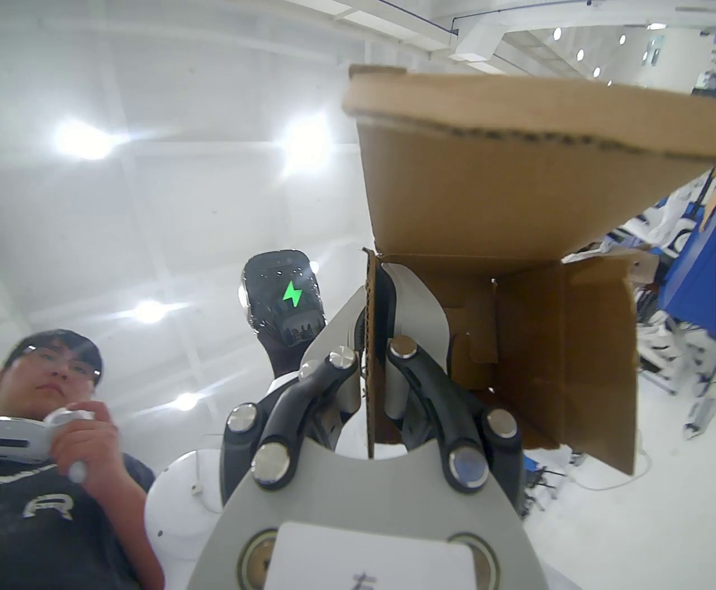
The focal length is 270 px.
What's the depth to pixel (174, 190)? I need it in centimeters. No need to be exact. 346 cm.
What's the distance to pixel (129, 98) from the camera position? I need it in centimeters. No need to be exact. 287 cm.
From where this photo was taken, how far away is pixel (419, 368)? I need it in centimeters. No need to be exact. 8 cm.
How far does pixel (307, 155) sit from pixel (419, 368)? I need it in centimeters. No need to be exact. 455 cm.
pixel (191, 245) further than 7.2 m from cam No.
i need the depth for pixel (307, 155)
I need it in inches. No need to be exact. 160 in.
